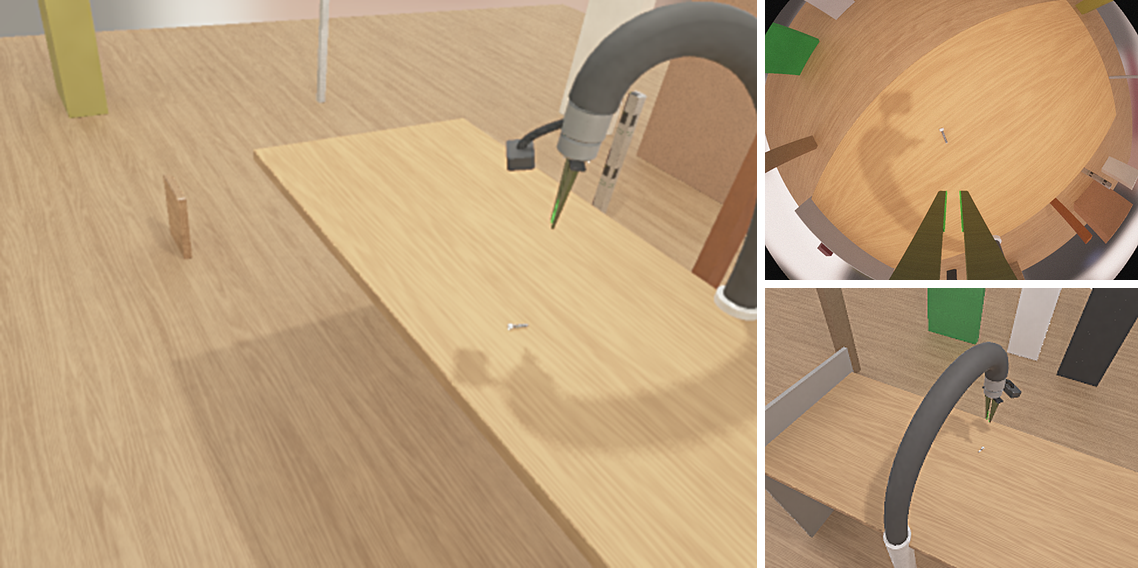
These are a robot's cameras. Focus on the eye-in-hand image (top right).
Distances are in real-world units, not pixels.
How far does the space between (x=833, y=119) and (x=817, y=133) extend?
433mm

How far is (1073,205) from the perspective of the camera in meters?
1.48

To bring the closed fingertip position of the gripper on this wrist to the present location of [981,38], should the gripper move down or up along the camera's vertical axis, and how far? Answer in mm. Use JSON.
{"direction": "up", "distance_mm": 303}

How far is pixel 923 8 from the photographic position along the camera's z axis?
83.0cm

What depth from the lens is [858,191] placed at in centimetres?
35.7

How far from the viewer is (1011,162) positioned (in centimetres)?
33.9

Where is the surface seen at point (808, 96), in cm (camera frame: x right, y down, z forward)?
(-192.9, -58.9, 96.3)

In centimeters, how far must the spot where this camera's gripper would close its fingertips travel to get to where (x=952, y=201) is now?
28.2

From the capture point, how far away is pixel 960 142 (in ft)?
1.06

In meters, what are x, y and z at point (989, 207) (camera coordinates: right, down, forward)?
(0.121, 0.216, 0.375)

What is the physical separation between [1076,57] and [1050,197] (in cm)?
53.7

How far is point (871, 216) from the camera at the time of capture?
15.13 inches

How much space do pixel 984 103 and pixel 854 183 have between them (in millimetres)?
469

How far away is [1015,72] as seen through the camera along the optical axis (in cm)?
28.3

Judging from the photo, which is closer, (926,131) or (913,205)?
(926,131)

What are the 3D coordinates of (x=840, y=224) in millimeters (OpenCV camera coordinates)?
(-575, 434, 413)

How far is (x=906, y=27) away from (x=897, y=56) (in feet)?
1.05

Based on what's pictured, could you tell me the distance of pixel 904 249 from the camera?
1.428 ft

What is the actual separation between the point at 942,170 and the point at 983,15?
1429 mm

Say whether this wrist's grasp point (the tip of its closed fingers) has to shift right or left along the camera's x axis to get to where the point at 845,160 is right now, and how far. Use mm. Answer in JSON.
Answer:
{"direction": "left", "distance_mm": 339}

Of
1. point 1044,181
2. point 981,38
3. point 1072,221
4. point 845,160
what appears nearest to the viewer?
point 981,38

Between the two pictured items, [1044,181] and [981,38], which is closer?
[981,38]

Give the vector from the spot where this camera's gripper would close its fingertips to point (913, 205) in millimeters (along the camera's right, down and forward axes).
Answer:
(-118, 157, 252)

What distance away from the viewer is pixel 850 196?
0.36 meters

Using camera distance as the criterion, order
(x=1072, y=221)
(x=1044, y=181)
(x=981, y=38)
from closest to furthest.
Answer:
(x=981, y=38) < (x=1044, y=181) < (x=1072, y=221)

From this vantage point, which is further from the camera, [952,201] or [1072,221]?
[1072,221]

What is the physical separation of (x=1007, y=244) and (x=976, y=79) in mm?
2410
